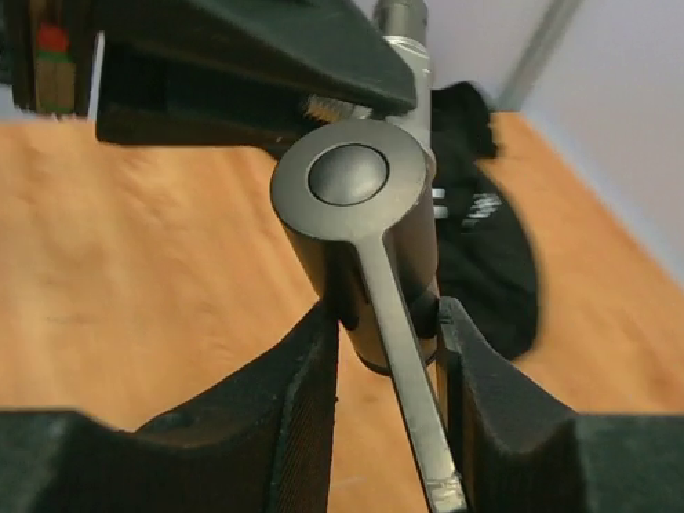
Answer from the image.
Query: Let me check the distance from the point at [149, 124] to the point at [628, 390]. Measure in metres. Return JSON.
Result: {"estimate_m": 0.504}
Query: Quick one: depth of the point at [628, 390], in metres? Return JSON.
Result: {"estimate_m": 0.524}
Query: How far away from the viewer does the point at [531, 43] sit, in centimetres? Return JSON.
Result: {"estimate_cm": 78.9}
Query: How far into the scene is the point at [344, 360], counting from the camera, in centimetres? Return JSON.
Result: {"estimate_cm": 46.1}
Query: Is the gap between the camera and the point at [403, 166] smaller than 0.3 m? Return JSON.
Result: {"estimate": true}
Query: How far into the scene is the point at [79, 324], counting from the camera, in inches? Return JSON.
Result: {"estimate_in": 16.7}
